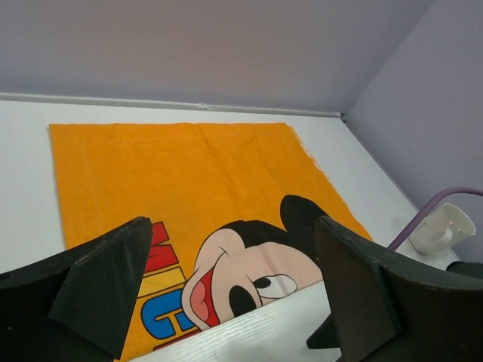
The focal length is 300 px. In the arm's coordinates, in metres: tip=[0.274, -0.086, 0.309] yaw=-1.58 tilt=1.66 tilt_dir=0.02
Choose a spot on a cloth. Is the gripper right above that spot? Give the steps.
Cloth: at (234, 195)
Where the gripper would land: below the picture
Offset right in the picture: about 0.096 m
Offset up in the picture: about 0.289 m
Picture right, in the arm's axes = (cos(yaw), sin(yaw)) = (cos(-1.58), sin(-1.58)) = (-0.009, -1.000)
Picture up, in the arm's axes = (-sin(yaw), cos(yaw)) = (1.000, -0.009)
Move = offset right * picture right + offset up * picture up = 0.096 * (-0.009, -1.000) + 0.289 * (1.000, -0.009) = (0.288, -0.099) m
Target = tip + move = (0.274, -0.086) + (0.288, -0.099) = (0.562, -0.185) m
Distance to move = sqrt(0.288^2 + (-0.099)^2) = 0.305 m
Lined up (within 0.02 m)? 0.305 >= 0.02, so no
